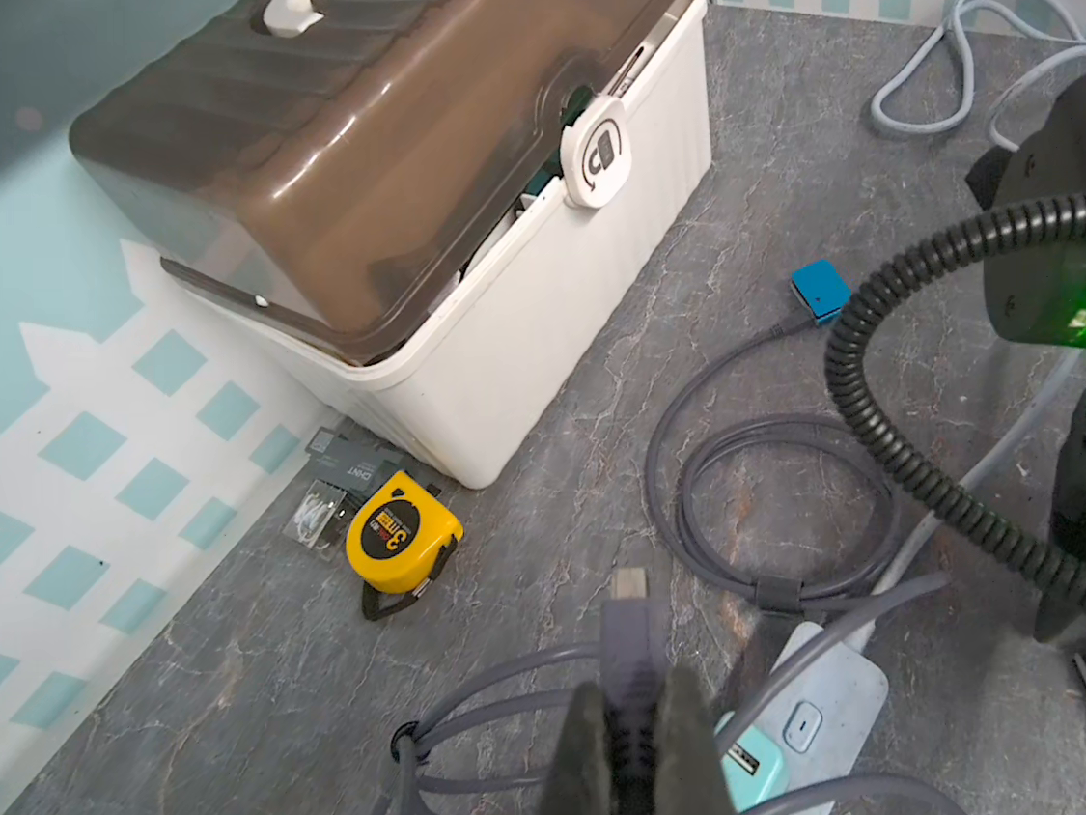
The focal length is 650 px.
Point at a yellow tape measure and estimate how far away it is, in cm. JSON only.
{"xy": [403, 532], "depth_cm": 36.6}
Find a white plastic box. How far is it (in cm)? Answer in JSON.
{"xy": [456, 395], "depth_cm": 33.3}
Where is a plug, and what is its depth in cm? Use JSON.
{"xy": [822, 291], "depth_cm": 42.0}
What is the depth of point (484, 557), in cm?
37.5
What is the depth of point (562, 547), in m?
0.369
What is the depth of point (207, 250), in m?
0.296
